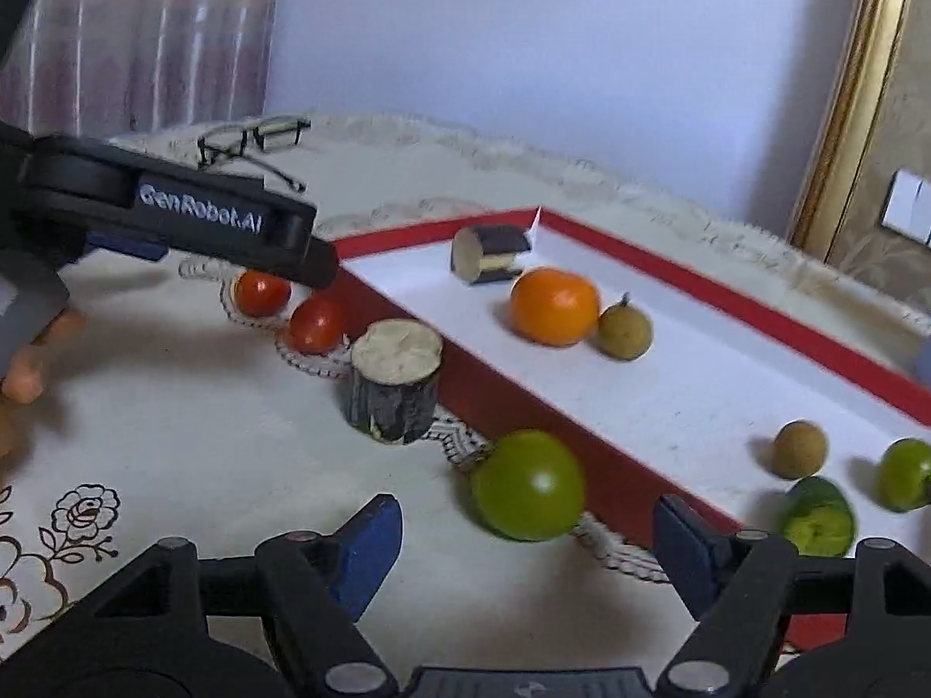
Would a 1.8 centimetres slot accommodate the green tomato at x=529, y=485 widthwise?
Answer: No
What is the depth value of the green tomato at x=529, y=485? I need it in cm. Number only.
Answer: 17.0
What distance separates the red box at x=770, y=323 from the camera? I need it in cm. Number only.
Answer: 32.3
